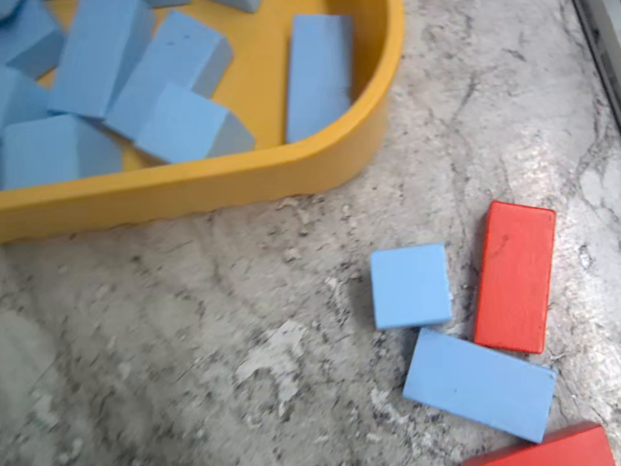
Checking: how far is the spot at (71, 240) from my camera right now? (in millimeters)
roughly 230 millimeters
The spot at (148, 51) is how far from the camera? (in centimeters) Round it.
roughly 22 centimeters
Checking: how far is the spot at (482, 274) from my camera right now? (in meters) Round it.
roughly 0.17 meters
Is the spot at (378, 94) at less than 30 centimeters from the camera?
yes
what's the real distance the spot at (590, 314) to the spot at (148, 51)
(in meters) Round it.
roughly 0.22 meters
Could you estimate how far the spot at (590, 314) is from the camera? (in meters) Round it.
roughly 0.17 meters
